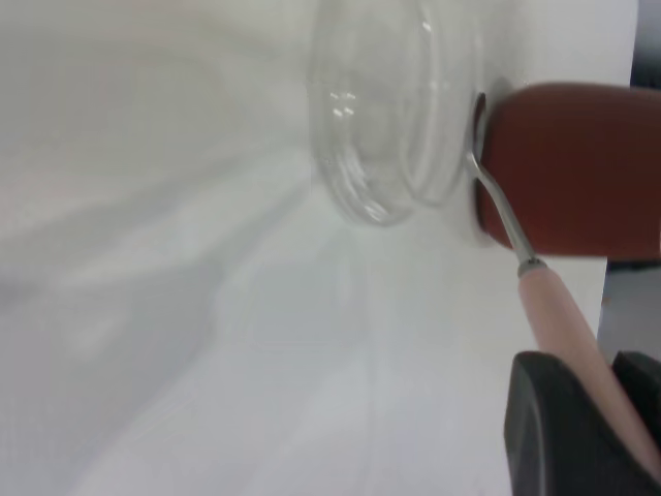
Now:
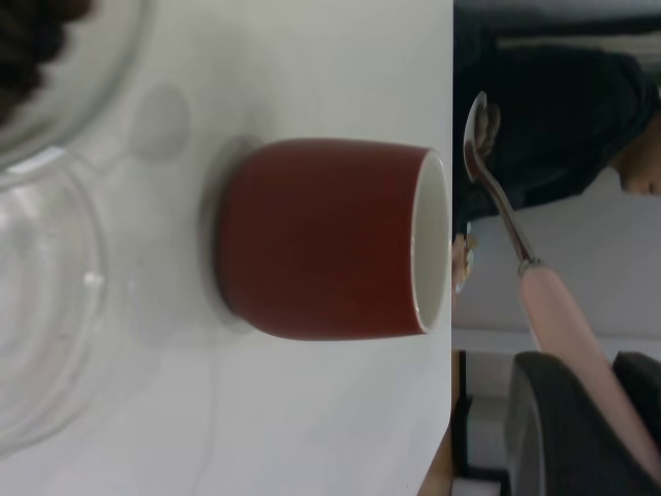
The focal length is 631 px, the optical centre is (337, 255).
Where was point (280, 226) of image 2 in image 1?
[544, 140]
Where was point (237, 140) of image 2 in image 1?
[499, 80]
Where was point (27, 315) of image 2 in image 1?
[386, 144]
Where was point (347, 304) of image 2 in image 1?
[597, 210]
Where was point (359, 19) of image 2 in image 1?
[579, 21]
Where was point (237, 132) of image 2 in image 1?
[499, 74]
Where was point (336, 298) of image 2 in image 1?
[587, 204]
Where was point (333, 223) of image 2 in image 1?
[594, 139]
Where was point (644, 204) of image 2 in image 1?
out of view
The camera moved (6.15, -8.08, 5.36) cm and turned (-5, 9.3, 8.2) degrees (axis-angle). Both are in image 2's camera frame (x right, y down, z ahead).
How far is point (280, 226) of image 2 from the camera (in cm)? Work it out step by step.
Match in image 1: (544, 140)
Lens distortion: small
Without the rotation = (544, 140) rotated by (5, -9.3, -8.2) degrees = (417, 67)
Parallax in y = 67 − 226 = -159 px
Pixels from centre = 67 − 255 = -188 px
Depth = (focal length × move down − pixels from centre × move ahead) ÷ parallax = (631 × (-8.08) − (-188) × 5.36) ÷ (-159) = (-5098.48 − (-1007.68)) ÷ (-159) = -4090.8 ÷ (-159) = 25.7 cm
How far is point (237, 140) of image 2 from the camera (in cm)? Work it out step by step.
Match in image 1: (499, 80)
Lens distortion: small
Without the rotation = (499, 80) rotated by (5, -9.3, -8.2) degrees = (366, 10)
Parallax in y = 10 − 140 = -130 px
Pixels from centre = 10 − 255 = -245 px
Depth = (focal length × move down − pixels from centre × move ahead) ÷ parallax = (631 × (-8.08) − (-245) × 5.36) ÷ (-130) = (-5098.48 − (-1313.2)) ÷ (-130) = -3785.28 ÷ (-130) = 29.1 cm
